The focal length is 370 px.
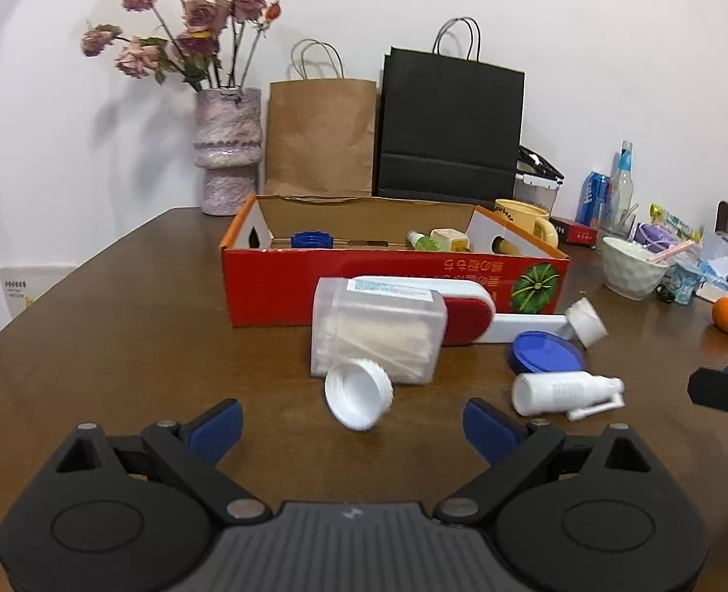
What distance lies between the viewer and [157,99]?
2.029 ft

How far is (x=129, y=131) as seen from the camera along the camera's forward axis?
25.25 inches

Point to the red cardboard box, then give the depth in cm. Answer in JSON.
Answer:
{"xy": [395, 264], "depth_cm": 29.2}

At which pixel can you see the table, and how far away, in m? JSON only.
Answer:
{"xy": [112, 358], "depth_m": 0.239}

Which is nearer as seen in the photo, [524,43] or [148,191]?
[524,43]

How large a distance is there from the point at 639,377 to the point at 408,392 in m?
0.235

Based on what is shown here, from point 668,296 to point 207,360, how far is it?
66.5 cm

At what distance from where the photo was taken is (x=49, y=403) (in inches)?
7.11

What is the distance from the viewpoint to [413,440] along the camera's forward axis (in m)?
0.204

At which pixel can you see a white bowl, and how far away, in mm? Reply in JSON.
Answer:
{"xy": [632, 275], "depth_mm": 423}

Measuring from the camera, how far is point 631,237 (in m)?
0.614

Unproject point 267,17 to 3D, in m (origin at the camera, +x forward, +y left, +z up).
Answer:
(0.394, 0.132, 0.397)

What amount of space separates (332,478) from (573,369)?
0.206m

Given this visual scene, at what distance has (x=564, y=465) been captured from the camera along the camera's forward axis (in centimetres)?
8.1

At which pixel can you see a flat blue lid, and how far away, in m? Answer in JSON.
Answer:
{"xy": [547, 352], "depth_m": 0.273}

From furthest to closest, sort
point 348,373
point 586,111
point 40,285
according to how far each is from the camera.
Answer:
point 40,285 → point 586,111 → point 348,373

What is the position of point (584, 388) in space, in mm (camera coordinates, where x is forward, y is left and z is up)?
(217, -155, -63)

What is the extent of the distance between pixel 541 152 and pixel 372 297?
2.283ft

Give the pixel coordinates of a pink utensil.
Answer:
(669,253)

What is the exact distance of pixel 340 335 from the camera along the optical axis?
0.744 feet

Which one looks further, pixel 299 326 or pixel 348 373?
pixel 299 326

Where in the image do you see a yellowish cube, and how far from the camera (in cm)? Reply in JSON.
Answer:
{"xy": [449, 239], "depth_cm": 47.9}

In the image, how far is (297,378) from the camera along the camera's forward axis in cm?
24.7
